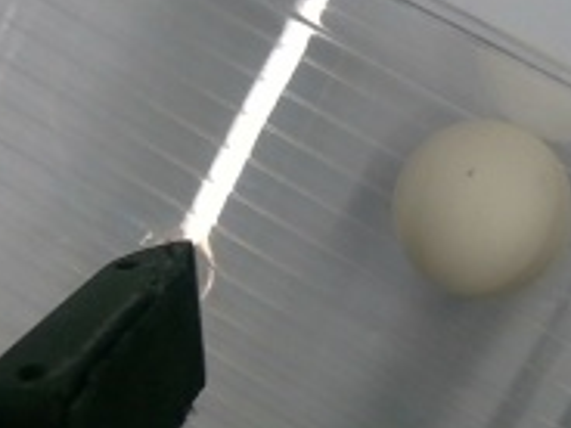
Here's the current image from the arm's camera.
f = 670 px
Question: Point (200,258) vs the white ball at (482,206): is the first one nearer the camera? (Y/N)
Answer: N.

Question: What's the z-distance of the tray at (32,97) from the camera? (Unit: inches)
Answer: I'd estimate 8.1in.

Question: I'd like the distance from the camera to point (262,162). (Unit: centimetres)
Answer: Maybe 18.6cm.

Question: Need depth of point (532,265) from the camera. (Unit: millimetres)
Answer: Its depth is about 135mm.

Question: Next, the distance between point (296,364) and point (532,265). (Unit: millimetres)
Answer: About 77mm, straight-line.

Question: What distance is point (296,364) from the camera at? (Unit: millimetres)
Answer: I'd estimate 187mm.

